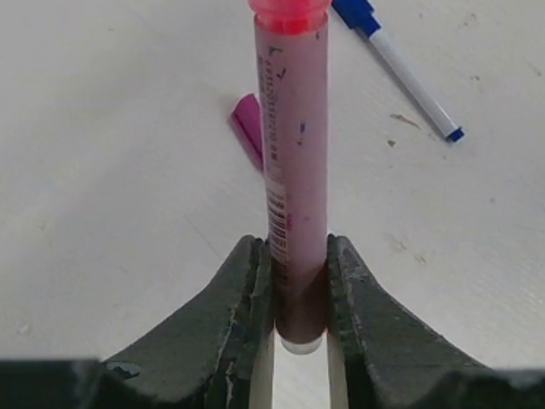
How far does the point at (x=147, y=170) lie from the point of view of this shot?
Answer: 27.8cm.
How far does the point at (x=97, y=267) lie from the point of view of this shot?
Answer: 25.9cm.
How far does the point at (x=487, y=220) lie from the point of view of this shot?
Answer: 31.1cm.
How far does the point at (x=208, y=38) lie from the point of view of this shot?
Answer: 30.7cm.
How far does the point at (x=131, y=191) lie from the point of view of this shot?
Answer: 27.3cm.
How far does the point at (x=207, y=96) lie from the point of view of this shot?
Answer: 29.7cm.
